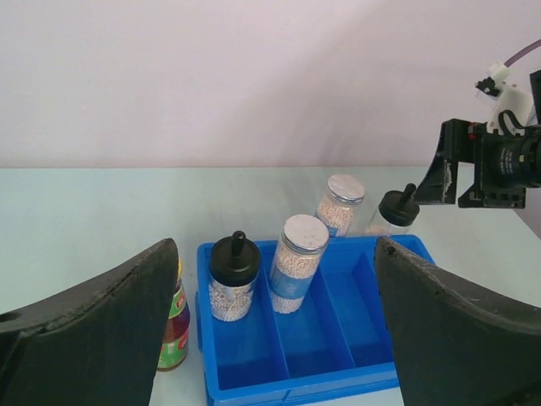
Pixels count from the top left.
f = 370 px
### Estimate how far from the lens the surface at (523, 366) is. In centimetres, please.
Roughly 5.9 centimetres from the viewpoint.

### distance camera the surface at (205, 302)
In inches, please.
It's 16.9 inches away.

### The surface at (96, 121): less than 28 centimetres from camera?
Nope.

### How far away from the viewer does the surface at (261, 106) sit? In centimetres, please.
Its depth is about 67.3 centimetres.

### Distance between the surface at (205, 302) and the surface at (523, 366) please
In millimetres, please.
Straight line: 399 millimetres.

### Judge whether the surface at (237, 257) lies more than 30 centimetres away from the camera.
Yep.

